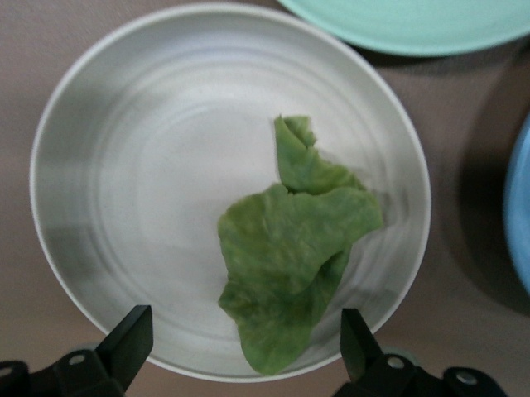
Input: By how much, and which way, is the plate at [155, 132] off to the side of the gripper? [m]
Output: Left 0.049 m.
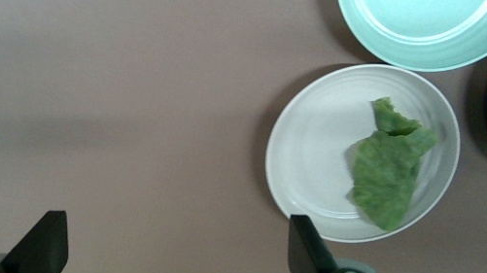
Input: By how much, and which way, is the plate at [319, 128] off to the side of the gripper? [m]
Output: Right 0.134 m.
